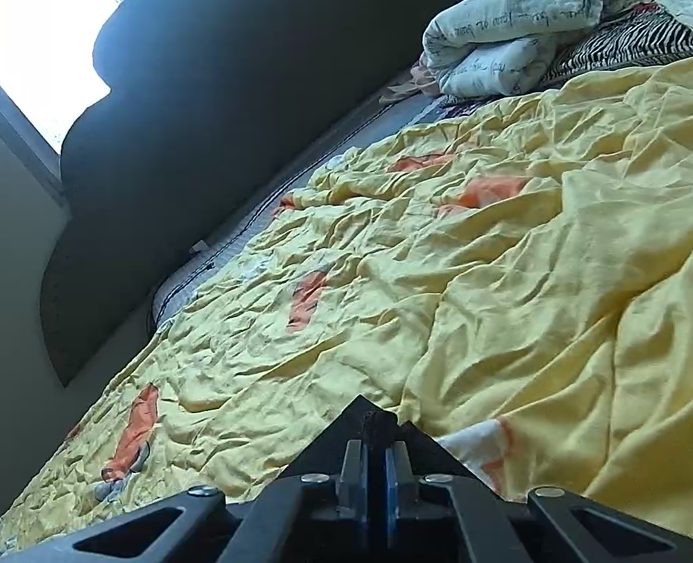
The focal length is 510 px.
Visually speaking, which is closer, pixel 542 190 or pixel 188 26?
pixel 542 190

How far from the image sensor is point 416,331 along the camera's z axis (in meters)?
0.32

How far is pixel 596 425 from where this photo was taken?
17.5 cm

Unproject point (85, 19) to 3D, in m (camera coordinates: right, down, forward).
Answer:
(-0.861, -0.882, 1.369)

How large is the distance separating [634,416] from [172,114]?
1528mm

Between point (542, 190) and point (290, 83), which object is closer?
point (542, 190)

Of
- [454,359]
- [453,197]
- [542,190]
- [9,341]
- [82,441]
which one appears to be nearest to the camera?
[454,359]

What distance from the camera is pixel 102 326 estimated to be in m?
1.43

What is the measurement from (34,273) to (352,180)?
1185 mm

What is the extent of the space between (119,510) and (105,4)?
161.1 centimetres

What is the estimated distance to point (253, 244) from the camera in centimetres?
84.7

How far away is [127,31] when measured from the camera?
135.0cm

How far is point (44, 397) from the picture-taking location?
1.39m

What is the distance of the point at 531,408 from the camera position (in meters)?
0.20

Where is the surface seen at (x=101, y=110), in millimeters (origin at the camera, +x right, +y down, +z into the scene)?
(-735, -526, 1354)

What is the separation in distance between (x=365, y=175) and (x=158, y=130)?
1002 mm

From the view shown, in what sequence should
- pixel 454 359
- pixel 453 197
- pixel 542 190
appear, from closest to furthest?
pixel 454 359 → pixel 542 190 → pixel 453 197

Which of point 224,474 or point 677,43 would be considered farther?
point 677,43

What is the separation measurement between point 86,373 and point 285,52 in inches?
46.81

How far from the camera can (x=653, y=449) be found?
141mm

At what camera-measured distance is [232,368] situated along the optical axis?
1.587ft

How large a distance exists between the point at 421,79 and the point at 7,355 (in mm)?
1420

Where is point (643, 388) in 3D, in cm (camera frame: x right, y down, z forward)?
(11.4, 3.9, 17.0)
